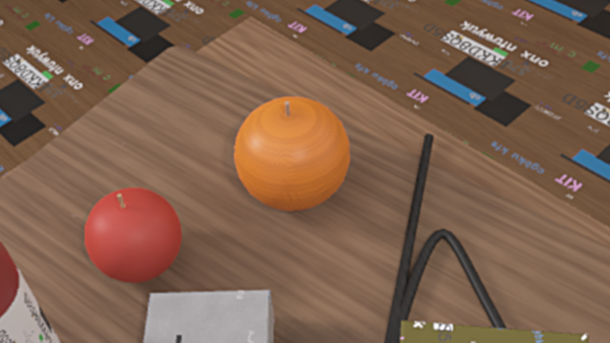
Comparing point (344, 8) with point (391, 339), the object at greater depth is point (344, 8).
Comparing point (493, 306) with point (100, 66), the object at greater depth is point (100, 66).
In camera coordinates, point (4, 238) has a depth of 522mm.
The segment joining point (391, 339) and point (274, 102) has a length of 164mm.
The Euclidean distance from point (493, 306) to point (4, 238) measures 321mm.
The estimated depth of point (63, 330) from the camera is 470mm.
